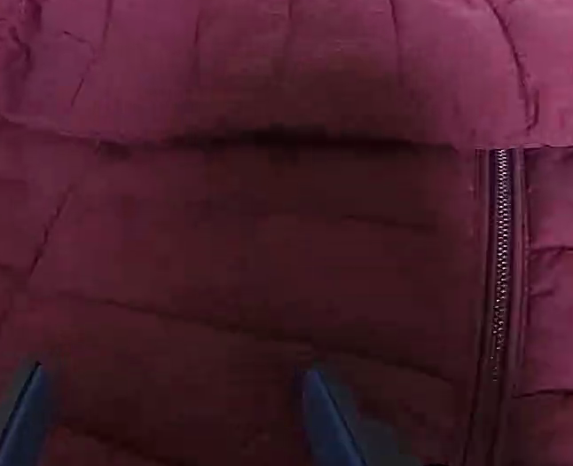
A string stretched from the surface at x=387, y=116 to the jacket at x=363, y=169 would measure 0.019m.
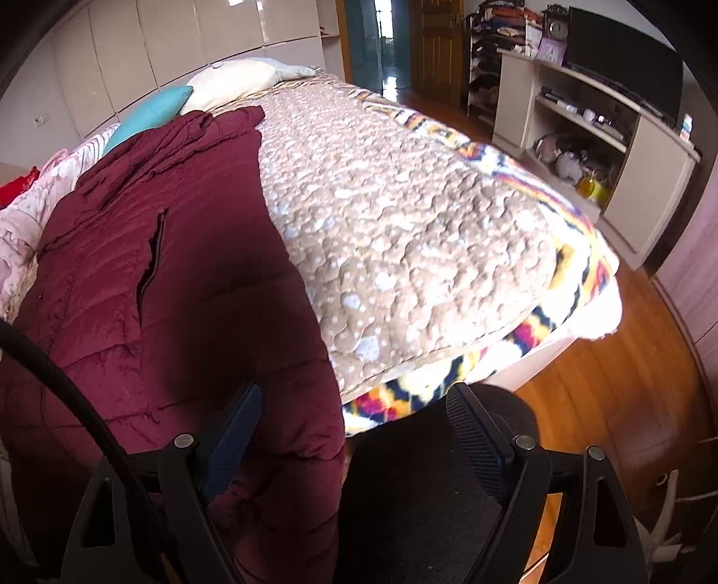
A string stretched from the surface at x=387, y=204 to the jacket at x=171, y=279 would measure 0.167m.
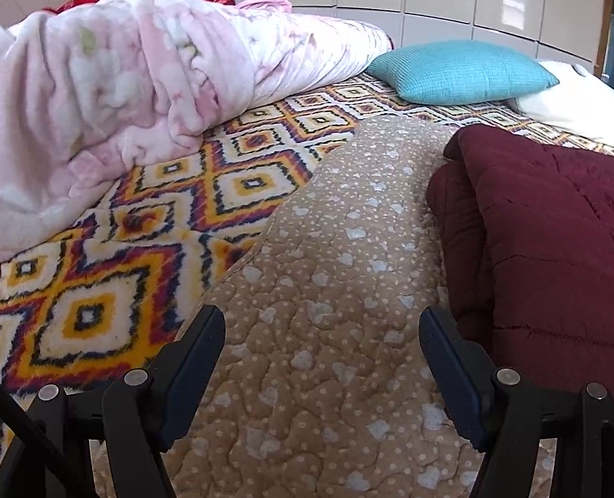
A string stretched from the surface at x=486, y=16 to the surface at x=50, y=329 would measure 2.161m.
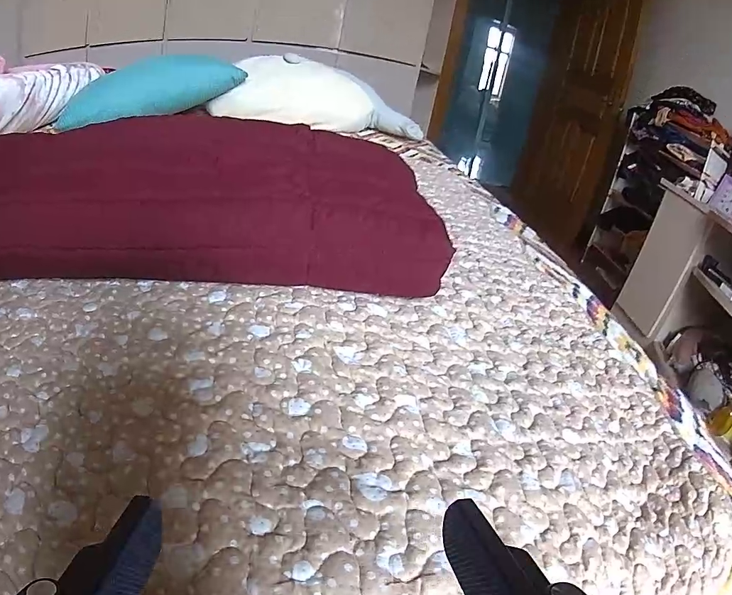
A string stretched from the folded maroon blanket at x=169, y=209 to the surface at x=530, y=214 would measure 3.066m.
